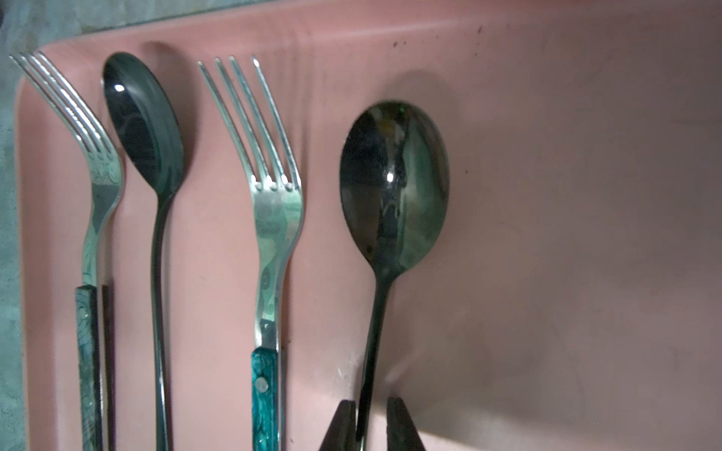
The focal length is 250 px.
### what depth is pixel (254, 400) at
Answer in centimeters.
10.5 cm

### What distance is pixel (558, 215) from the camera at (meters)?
0.073 m

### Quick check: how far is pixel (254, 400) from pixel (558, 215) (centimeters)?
12.8 cm

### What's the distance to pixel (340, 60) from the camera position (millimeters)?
79 mm

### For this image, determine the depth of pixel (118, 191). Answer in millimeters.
112 mm

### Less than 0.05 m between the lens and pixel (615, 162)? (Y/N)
N

